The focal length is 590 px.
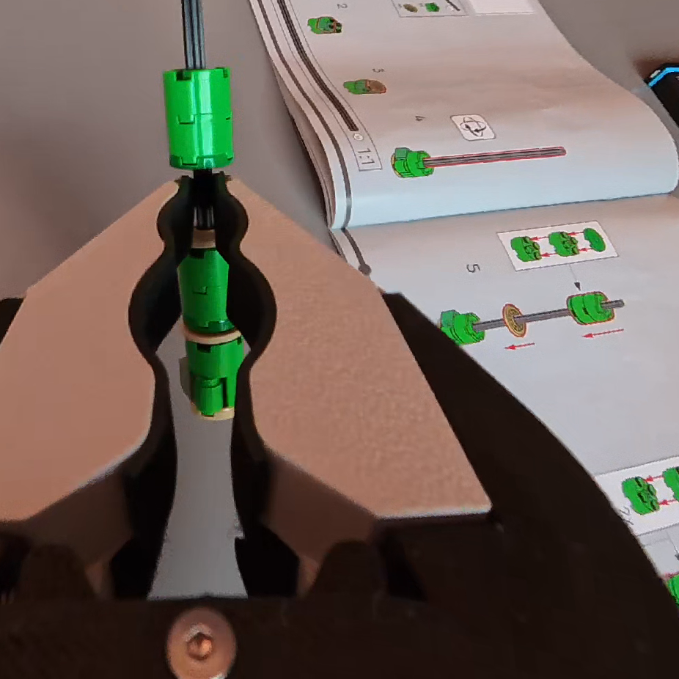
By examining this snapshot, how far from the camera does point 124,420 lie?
0.07 m

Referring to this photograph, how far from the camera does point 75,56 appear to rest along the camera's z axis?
0.23m

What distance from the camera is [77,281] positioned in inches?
3.62

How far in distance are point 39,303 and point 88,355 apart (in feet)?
0.05

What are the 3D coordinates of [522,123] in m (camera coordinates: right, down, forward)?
(0.080, -0.101, 0.279)

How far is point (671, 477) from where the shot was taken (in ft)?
0.83

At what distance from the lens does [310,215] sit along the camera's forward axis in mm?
244

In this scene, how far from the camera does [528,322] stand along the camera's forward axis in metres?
0.26

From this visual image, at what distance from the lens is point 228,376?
0.15 m

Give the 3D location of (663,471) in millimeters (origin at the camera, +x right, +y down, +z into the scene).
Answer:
(110, 42, 253)

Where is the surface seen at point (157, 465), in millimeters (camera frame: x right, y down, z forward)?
(-24, 16, 77)

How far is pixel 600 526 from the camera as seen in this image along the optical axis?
0.246 ft

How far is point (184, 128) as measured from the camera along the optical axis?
12.5 centimetres
